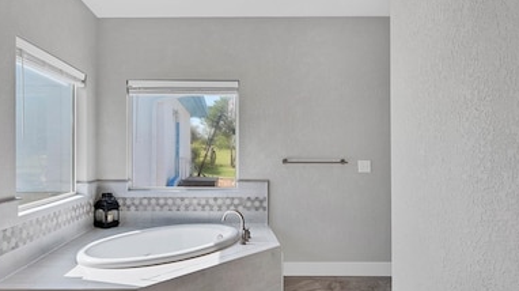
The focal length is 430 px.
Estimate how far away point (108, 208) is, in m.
3.77
